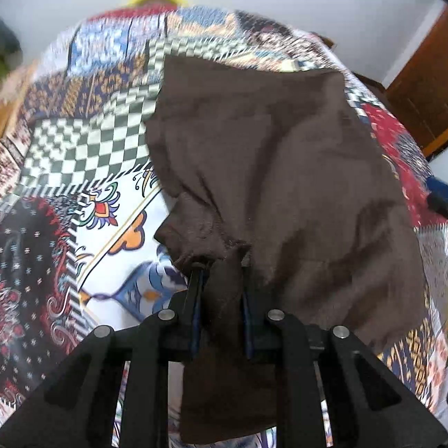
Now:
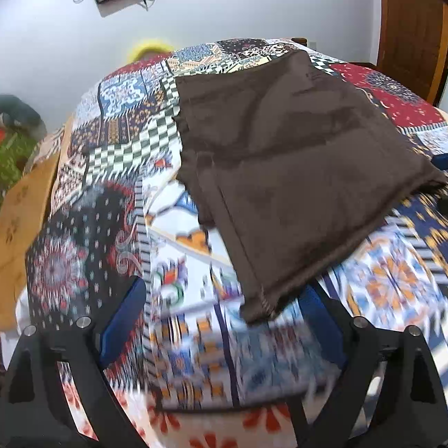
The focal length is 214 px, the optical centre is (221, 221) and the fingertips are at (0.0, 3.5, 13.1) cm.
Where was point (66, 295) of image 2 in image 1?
[4, 339]
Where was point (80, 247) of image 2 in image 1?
[11, 290]
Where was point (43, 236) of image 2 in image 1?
out of view
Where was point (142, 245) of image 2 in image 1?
[77, 326]
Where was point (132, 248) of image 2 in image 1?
[66, 323]
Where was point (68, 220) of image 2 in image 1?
out of view
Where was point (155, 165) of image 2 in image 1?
[96, 210]
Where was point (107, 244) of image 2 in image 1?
[39, 298]
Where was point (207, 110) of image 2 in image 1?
[200, 136]
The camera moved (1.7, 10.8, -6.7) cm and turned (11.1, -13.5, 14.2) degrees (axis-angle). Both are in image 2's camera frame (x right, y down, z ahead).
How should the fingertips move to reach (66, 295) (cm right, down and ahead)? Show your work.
Same point in image 1: (4, 339)
Lens distortion: too large to triangulate
Depth by eye ≈ 18.2 cm
Right of the camera ≈ -17.5 cm
Down from the camera ≈ 8.3 cm
Offset = (right, down, depth) − fingertips = (-17.5, 8.3, 18.2) − (0.0, 3.5, 13.1) = (-17.5, 4.8, 5.1) cm
Between the fingers? no
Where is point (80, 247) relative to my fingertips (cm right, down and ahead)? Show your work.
Same point in image 1: (11, 290)
Lens distortion: too large to triangulate
Depth by eye ≈ 21.4 cm
Right of the camera ≈ -16.9 cm
Down from the camera ≈ 3.2 cm
Offset = (right, down, depth) − fingertips = (-16.9, 3.2, 21.4) − (0.0, 3.5, 13.1) = (-16.9, -0.3, 8.3) cm
Between the fingers? no
